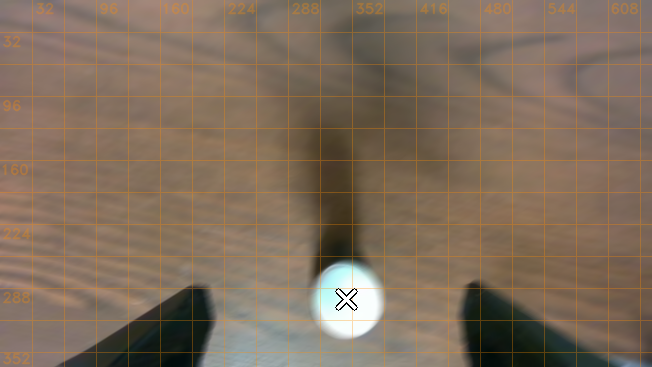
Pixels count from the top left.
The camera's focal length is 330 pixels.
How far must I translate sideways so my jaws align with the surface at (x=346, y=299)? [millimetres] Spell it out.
Right: nine millimetres

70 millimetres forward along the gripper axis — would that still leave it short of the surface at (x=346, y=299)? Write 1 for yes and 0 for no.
0

